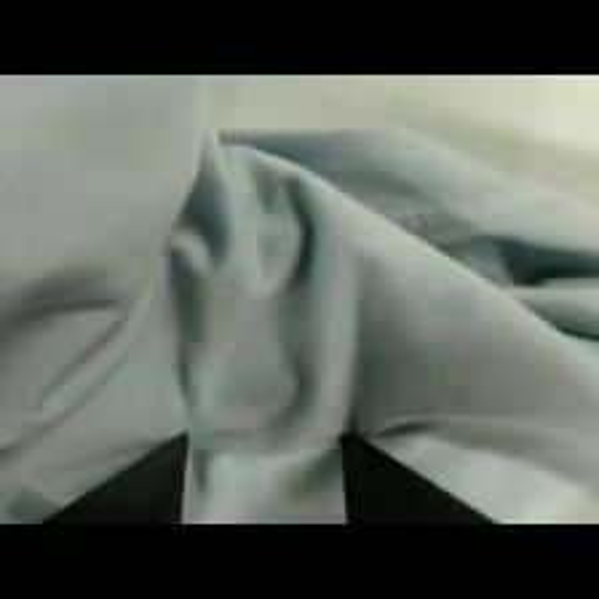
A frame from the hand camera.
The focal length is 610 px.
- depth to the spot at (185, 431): 18.2 cm
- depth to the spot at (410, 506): 14.1 cm
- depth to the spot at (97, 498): 14.2 cm
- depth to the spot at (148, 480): 15.6 cm
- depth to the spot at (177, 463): 17.3 cm
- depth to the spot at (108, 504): 13.9 cm
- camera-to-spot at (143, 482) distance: 15.3 cm
